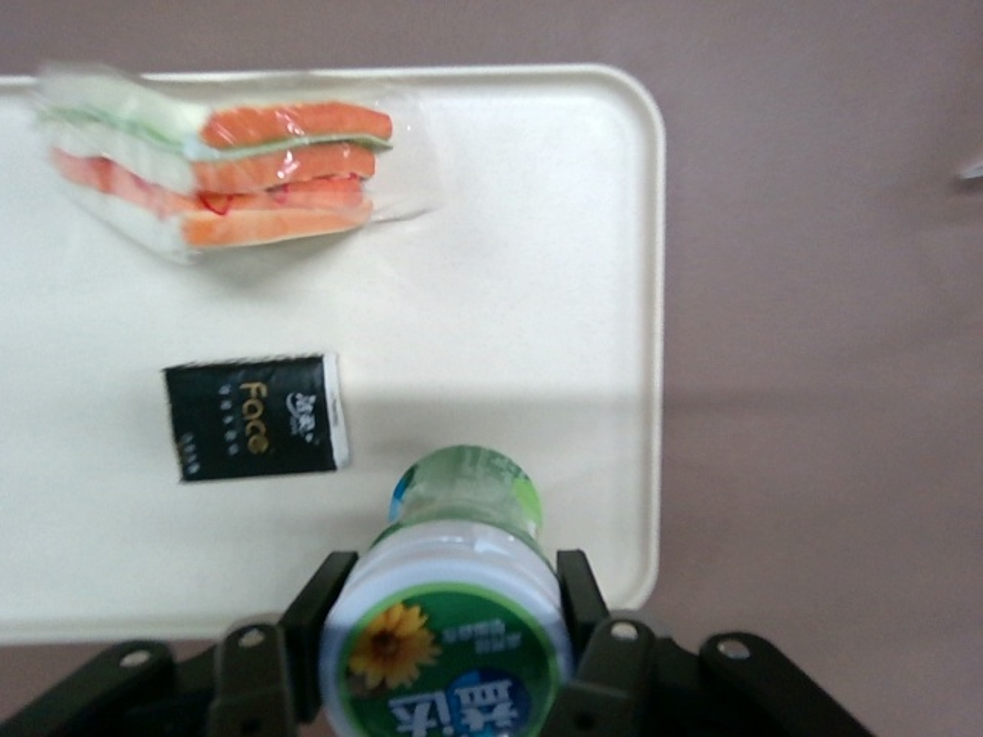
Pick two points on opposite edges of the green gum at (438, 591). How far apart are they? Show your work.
Real size ≈ 4.5 cm
Opposite edges: (341, 591), (559, 591)
Apparent size = 559 - 341 = 218 px
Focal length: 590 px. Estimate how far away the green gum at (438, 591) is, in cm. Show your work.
Distance = focal length · real size / apparent size = 590 · 4.5 / 218 = 12.2 cm
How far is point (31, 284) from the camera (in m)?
0.283
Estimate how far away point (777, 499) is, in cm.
30.3
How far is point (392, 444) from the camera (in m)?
0.296
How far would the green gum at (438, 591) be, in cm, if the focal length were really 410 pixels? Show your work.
Distance = focal length · real size / apparent size = 410 · 4.5 / 218 = 8.5 cm
